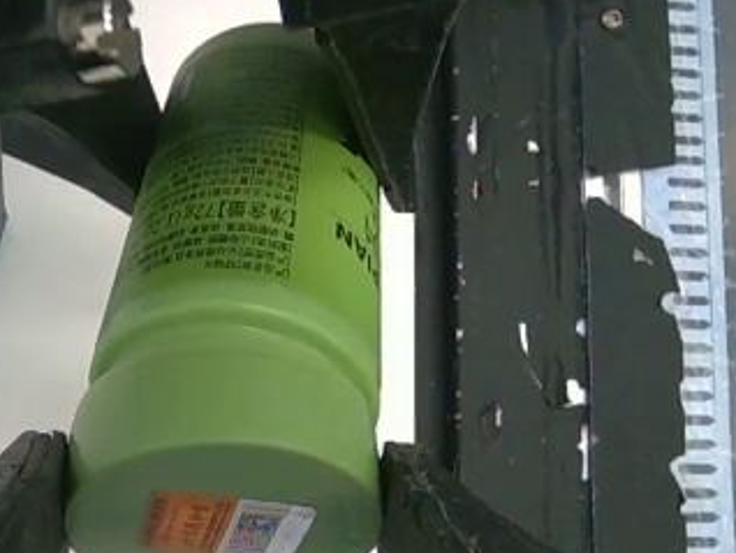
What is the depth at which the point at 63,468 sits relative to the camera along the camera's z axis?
126 mm

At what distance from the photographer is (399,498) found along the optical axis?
0.368 feet

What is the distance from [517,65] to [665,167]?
3.29 inches

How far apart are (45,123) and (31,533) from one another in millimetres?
83

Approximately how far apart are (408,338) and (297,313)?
0.27 metres

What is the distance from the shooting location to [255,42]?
188 millimetres

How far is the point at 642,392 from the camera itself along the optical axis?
0.42 meters

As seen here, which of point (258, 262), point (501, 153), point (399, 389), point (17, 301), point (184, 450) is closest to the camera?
point (184, 450)

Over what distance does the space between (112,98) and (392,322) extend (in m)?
0.24

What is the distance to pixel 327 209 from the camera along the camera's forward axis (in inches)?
6.22

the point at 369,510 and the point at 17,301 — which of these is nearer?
the point at 369,510

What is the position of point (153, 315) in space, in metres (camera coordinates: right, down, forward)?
(-0.032, 0.006, 0.135)

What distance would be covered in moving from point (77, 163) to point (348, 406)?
3.04 inches

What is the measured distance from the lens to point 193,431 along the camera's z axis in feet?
0.39

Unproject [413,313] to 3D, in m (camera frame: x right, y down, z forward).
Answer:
(0.019, 0.017, 0.411)

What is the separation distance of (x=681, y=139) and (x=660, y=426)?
0.14 meters

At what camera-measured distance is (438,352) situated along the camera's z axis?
411 mm

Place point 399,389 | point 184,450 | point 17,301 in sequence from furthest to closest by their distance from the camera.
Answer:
point 399,389 > point 17,301 > point 184,450

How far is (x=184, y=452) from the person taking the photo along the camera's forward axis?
0.12m

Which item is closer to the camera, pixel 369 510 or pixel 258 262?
pixel 369 510

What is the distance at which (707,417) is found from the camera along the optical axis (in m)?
0.43

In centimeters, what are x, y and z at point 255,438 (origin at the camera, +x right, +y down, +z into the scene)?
(-1.5, 2.2, 11.9)

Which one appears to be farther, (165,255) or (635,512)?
(635,512)
